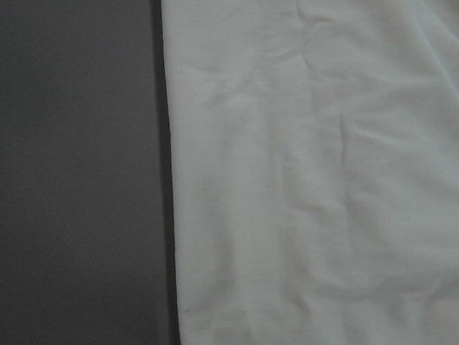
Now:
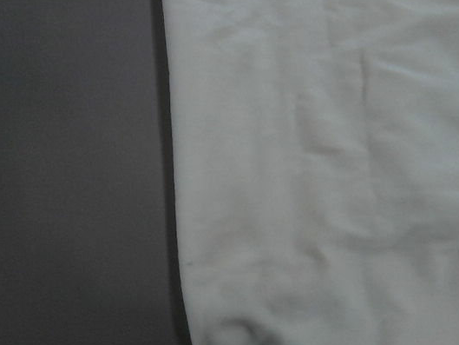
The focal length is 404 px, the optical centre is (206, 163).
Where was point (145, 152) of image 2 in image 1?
[147, 207]
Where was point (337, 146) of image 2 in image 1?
[319, 204]
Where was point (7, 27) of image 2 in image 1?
[25, 91]
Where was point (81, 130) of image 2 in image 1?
[90, 186]
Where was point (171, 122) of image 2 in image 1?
[171, 179]
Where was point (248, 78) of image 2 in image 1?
[241, 141]
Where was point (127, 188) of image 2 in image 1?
[131, 239]
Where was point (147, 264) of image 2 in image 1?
[148, 310]
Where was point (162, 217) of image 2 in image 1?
[162, 267]
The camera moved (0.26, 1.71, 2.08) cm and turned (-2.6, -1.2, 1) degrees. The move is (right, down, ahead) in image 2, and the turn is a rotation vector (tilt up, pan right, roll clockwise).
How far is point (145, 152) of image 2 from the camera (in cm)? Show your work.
In image 1: (147, 207)
Lens distortion: small
Without the rotation = (147, 207) rotated by (2.6, 1.2, -1) degrees = (156, 189)
Shift in y = 189 - 152 = 37 px
Pixels from centre = 189 - 163 = 26 px
Depth = (focal length · move down - pixels from centre · move ahead) / shift = (404 · 1.71 - 26 · 2.08) / 37 = (690.84 - 54.08) / 37 = 636.76 / 37 = 17.2 cm
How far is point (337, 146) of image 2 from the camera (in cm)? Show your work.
In image 1: (319, 204)
Lens distortion: small
Without the rotation = (319, 204) rotated by (2.6, 1.2, -1) degrees = (328, 184)
Shift in y = 184 - 146 = 38 px
Pixels from centre = 184 - 163 = 21 px
Depth = (focal length · move down - pixels from centre · move ahead) / shift = (404 · 1.71 - 21 · 2.08) / 38 = (690.84 - 43.68) / 38 = 647.16 / 38 = 17.0 cm
